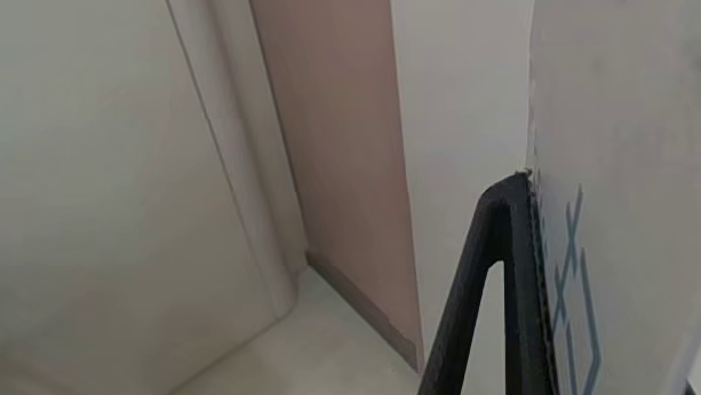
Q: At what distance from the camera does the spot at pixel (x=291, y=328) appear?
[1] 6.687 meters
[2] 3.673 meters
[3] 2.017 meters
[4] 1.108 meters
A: 4
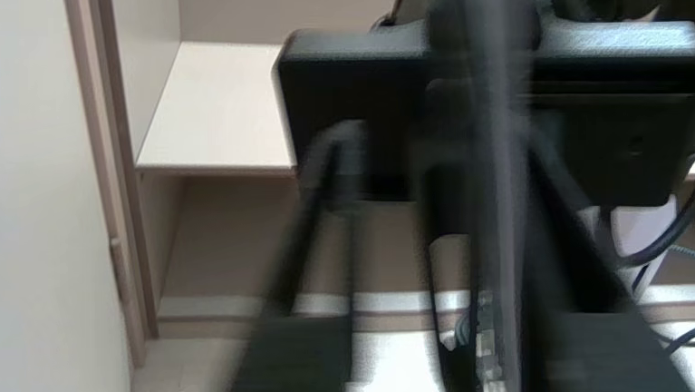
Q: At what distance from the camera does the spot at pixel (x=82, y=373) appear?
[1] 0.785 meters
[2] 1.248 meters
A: 1
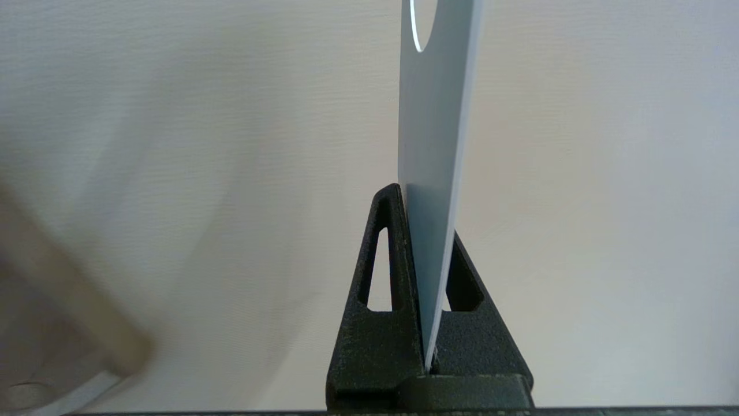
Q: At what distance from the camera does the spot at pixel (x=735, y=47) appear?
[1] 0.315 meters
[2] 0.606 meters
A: 1
